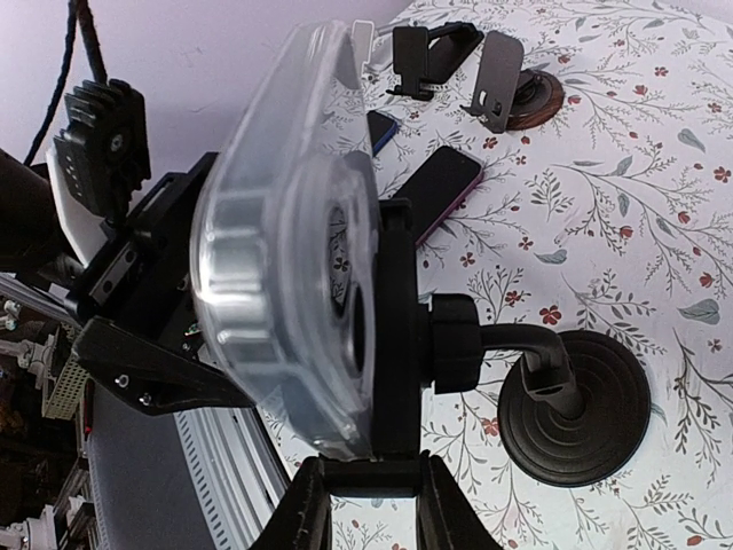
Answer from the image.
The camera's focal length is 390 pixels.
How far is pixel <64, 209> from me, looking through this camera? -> Maybe 5.3 inches.
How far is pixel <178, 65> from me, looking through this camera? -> Maybe 22.0 inches.
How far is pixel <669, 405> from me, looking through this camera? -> Maybe 7.9 inches.
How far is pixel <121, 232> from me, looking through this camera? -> Maybe 6.8 inches.
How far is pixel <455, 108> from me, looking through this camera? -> Maybe 17.1 inches.
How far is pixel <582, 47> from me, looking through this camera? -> Maybe 14.1 inches.
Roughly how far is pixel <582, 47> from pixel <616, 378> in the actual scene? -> It's about 14.7 inches.
